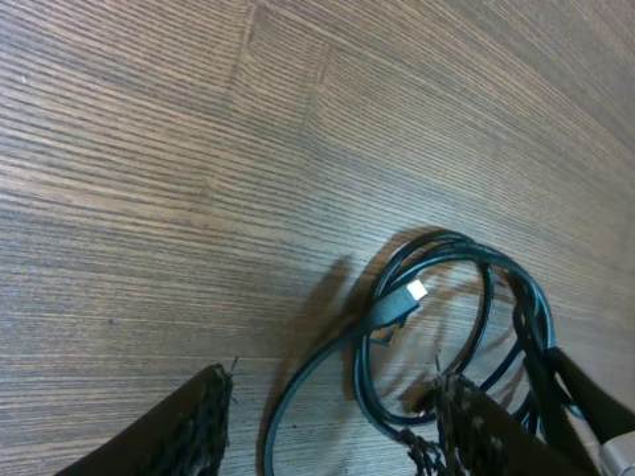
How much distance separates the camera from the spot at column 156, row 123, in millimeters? 163 mm
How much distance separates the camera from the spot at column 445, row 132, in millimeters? 238 mm
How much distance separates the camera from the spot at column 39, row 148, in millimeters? 146 mm
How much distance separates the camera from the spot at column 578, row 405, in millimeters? 188 mm
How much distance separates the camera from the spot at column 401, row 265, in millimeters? 236 mm
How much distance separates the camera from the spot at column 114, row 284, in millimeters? 165 mm
